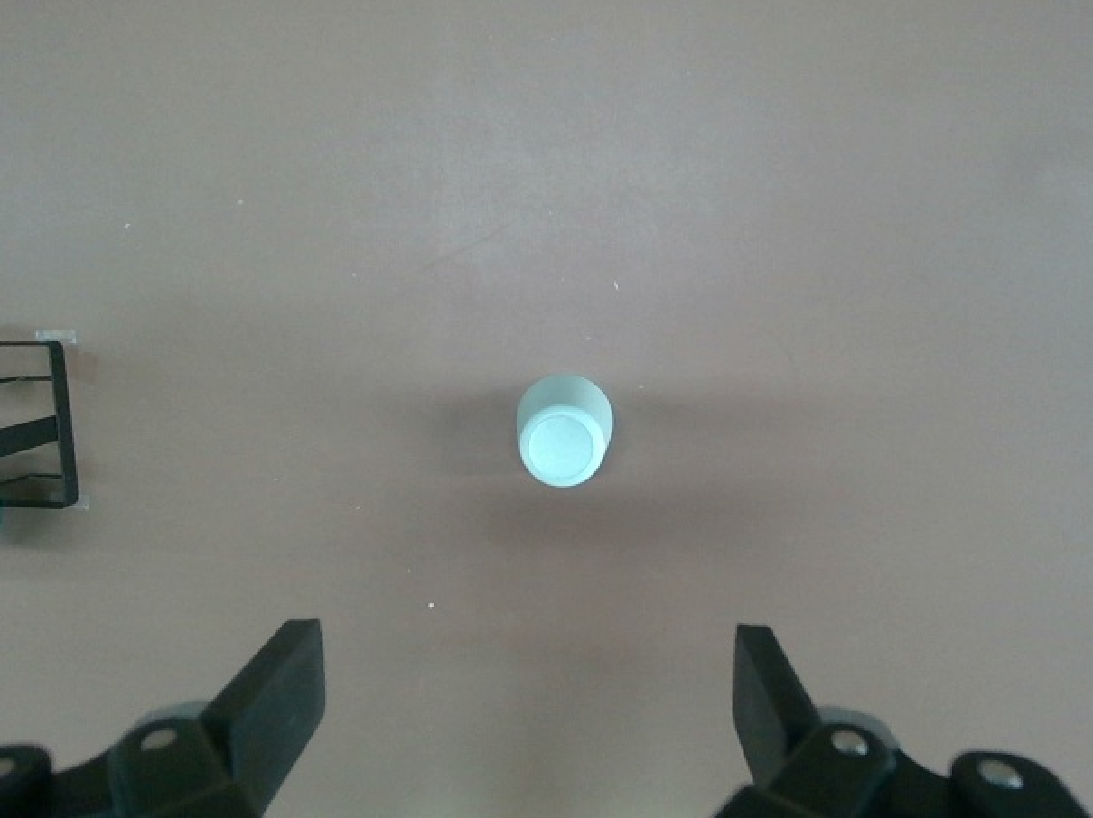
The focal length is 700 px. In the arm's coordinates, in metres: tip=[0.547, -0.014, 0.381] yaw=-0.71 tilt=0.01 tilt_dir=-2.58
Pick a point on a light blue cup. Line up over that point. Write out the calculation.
Light blue cup: at (564, 410)
Going straight down, the gripper lands at: (563, 420)
Gap right in the image ≈ 0.001 m
Gap up in the image ≈ 0.006 m
Image right, in the arm's axes = (cos(yaw), sin(yaw)) = (cos(-0.71), sin(-0.71)) = (0.758, -0.652)
Image up, in the arm's axes = (-sin(yaw), cos(yaw)) = (0.652, 0.758)
Move = gap right · image right + gap up · image up = 0.001 · (0.758, -0.652) + 0.006 · (0.652, 0.758) = (0.005, 0.004) m
Target = tip + move = (0.547, -0.014) + (0.005, 0.004) = (0.552, -0.010) m
Distance to move = √(0.005² + 0.004²) = 0.006 m
Lined up before the move (within 0.02 m)? 0.006 < 0.02, so yes
